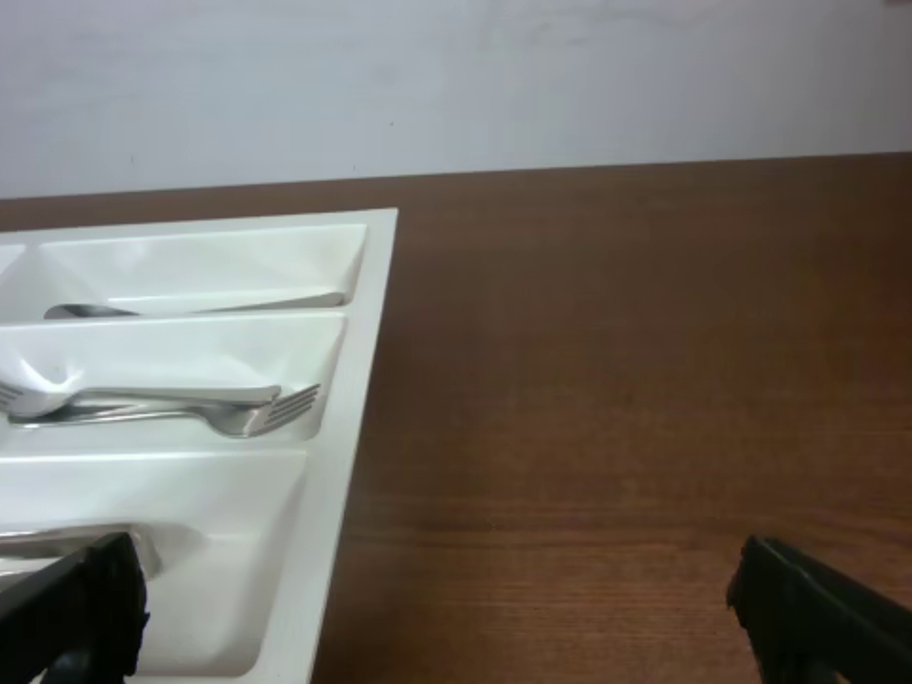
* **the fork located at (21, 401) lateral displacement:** Left 25 centimetres.
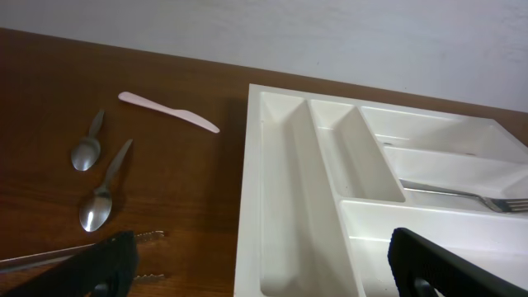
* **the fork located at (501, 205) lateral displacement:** Right 33 centimetres.
